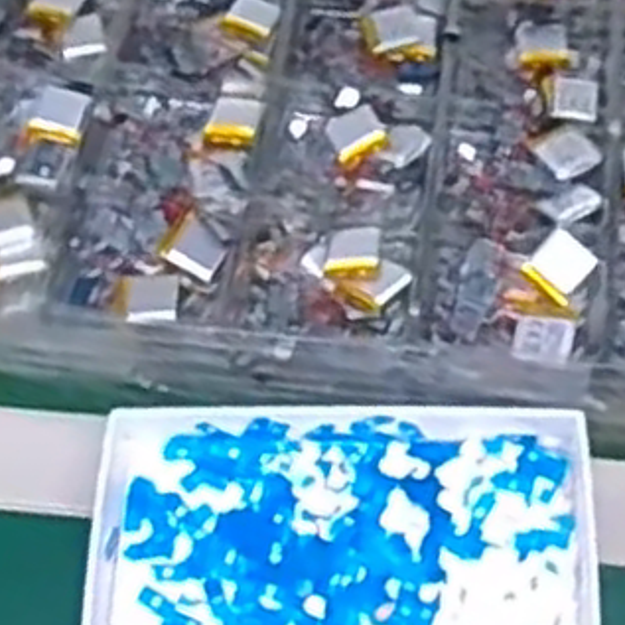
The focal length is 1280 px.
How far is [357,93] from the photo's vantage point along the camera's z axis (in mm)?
525

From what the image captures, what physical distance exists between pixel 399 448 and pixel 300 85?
0.16 metres

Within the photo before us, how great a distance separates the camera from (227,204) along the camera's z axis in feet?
1.67

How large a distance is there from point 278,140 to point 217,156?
0.03 meters

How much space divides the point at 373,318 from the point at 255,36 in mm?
151

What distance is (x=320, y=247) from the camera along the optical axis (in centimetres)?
50.0

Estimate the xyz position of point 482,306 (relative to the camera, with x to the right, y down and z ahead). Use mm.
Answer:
(63, -2, 476)

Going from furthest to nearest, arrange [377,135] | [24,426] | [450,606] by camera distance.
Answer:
[24,426], [377,135], [450,606]

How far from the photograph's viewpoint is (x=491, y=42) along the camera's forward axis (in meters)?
0.55

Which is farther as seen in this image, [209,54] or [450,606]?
[209,54]

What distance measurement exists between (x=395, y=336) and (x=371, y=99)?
0.11 meters

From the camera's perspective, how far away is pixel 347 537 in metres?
0.47

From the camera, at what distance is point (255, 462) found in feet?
1.60

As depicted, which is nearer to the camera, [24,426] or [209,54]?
[209,54]

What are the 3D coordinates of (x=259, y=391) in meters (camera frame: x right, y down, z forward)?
(-0.020, 0.030, 0.487)

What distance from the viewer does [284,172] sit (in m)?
0.52

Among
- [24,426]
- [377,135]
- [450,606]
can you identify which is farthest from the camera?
[24,426]

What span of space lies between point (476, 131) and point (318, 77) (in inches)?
2.82

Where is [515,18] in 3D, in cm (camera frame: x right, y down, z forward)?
(8.9, -12.8, 55.5)

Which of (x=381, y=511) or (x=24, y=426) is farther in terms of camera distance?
(x=24, y=426)

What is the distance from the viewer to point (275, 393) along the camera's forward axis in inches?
19.19

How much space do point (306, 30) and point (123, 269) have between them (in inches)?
5.36

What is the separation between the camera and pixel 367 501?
475 millimetres
